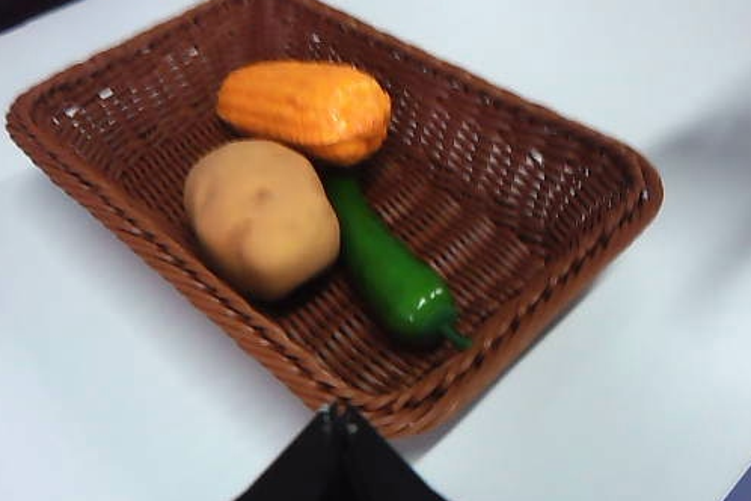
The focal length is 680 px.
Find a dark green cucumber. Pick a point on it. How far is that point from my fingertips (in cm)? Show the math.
Where the fingertips would meet: at (338, 429), depth ≈ 13.3 cm
Dark green cucumber: at (386, 261), depth ≈ 31.2 cm
Forward = object depth − fingertip depth = 31.2 − 13.3 = 17.9 cm
Right of the fingertips ≈ 2.2 cm
Down from the fingertips ≈ -4.0 cm
Total distance = √(forward² + right² + down²) = √(17.9² + 2.2² + (-4.0)²) = 18.5 cm
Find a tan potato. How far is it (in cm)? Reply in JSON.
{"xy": [263, 216], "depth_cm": 29.1}
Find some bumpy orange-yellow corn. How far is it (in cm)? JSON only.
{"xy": [305, 107], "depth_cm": 33.3}
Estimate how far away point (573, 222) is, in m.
0.34
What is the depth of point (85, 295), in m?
0.37
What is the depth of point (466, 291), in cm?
34.3
